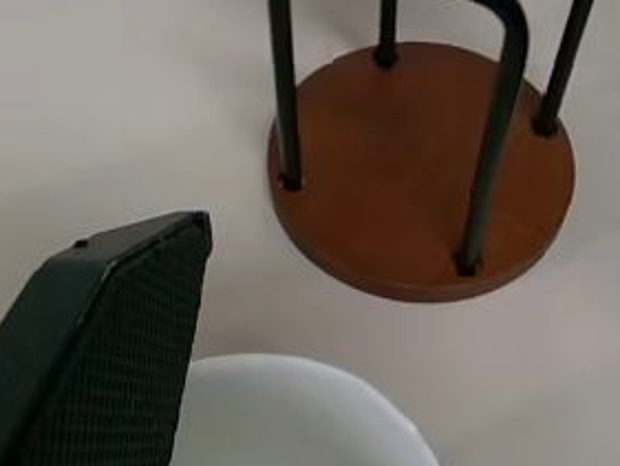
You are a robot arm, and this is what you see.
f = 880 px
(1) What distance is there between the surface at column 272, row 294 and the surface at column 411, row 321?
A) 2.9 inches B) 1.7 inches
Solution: B)
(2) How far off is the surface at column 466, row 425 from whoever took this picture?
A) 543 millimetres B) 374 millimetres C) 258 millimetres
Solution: C)
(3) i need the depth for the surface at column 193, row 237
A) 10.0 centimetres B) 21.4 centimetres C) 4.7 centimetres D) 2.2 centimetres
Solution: A)
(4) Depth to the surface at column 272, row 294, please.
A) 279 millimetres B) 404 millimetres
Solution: A)
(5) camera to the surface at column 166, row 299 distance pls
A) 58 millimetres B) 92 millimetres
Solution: B)
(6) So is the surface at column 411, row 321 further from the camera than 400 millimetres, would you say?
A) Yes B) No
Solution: B)
